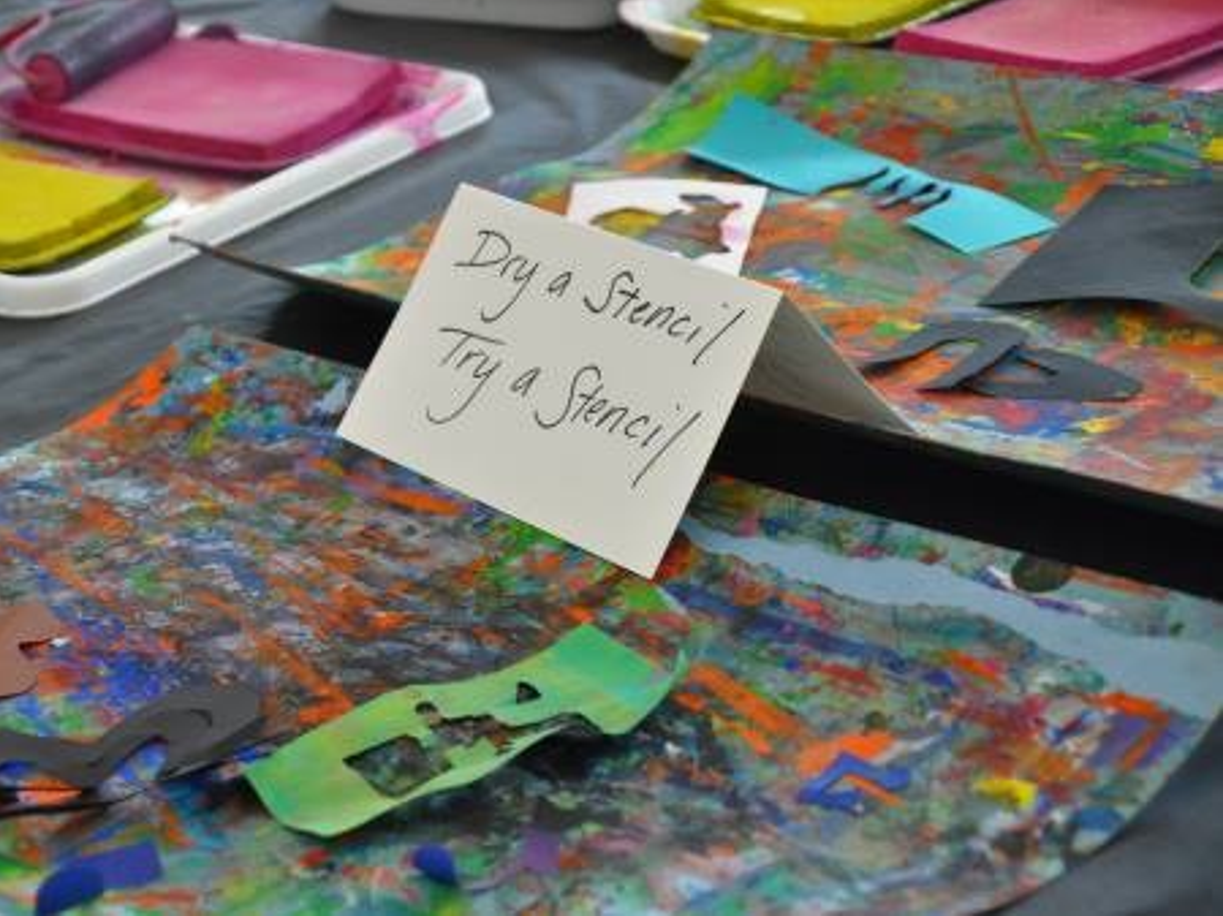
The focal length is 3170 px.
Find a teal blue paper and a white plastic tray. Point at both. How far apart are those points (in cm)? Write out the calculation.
Teal blue paper: pixel (849, 164), depth ≈ 156.6 cm
White plastic tray: pixel (194, 197), depth ≈ 168.8 cm
Difference in the image plane ≈ 33.5 cm
Depth difference = 168.8 - 156.6 = 12.2 cm
Total distance = √(difference in the image plane² + depth difference²) = √(33.5² + 12.2²) = 35.7 cm
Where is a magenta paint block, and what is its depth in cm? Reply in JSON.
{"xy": [213, 104], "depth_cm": 177.5}
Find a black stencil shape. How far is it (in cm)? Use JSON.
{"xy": [96, 759], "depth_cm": 116.9}
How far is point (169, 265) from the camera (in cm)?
161.3
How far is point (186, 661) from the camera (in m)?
1.234
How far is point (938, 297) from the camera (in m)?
1.428
